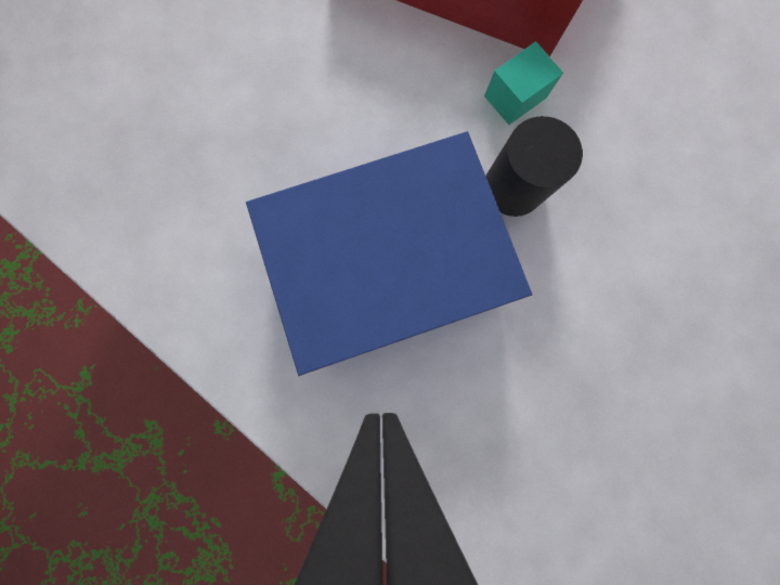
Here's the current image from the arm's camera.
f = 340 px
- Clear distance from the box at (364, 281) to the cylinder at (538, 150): 1.8 centimeters
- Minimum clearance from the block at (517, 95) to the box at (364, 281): 5.6 centimeters
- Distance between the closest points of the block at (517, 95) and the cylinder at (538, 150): 2.5 centimeters
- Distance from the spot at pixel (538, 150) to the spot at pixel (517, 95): 5.5 centimeters
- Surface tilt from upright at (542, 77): 90 degrees
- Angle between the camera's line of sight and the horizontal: 83 degrees
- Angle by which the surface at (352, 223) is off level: 0 degrees
